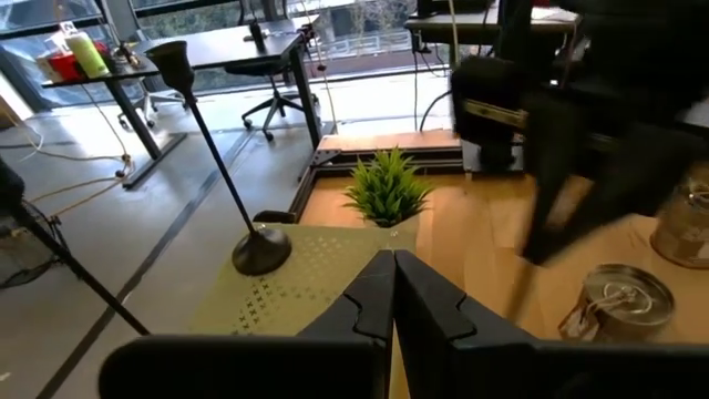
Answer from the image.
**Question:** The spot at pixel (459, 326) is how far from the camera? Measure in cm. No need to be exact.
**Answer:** Maybe 6 centimeters.

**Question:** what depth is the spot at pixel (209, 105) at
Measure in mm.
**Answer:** Looks like 3736 millimeters.

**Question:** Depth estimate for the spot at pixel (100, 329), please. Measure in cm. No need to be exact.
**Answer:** 167 centimeters or so.

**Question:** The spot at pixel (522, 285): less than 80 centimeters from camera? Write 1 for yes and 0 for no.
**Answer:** 1

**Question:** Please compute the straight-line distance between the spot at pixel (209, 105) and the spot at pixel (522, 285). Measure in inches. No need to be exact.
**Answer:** 152 inches or so.

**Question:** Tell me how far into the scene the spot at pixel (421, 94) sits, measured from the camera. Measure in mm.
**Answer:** About 3023 millimeters.

